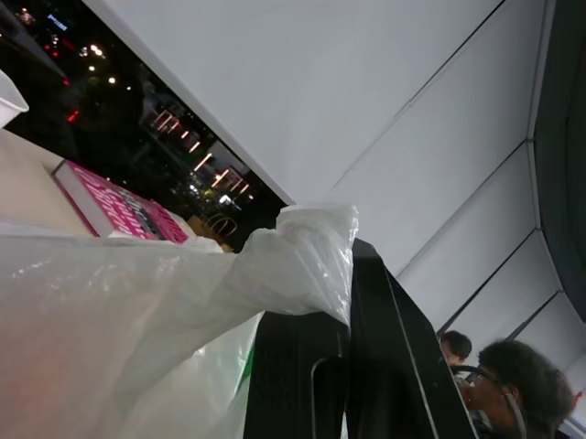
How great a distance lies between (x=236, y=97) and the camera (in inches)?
37.67

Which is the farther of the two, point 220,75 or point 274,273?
point 220,75

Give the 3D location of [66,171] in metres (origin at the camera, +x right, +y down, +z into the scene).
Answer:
(-0.345, -0.077, 0.551)

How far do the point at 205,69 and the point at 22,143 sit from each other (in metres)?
0.442

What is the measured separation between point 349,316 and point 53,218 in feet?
1.645

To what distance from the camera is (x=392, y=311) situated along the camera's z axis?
0.063m

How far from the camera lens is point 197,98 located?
0.889 metres

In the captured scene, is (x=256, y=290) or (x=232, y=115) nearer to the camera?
(x=256, y=290)

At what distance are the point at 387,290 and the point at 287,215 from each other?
0.028 meters

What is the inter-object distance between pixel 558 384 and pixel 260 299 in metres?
1.148

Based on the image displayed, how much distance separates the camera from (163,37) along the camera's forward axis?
766 mm

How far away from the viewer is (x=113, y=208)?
1.782 ft

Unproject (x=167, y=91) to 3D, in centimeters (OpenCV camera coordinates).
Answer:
(-31.1, -32.9, 90.6)

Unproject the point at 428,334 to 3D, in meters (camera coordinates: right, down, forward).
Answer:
(0.023, 0.019, 0.061)

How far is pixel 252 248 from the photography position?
0.077 m

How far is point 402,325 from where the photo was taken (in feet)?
0.200

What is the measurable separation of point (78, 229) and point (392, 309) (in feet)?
1.692

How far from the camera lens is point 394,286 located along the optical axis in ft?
0.223

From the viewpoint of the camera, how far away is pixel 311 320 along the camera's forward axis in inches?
2.44

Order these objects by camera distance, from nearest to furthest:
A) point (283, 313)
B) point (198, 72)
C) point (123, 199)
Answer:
point (283, 313) → point (123, 199) → point (198, 72)

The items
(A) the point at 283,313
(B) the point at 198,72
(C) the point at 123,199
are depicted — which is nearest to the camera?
(A) the point at 283,313

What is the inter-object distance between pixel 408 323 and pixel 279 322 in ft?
0.073
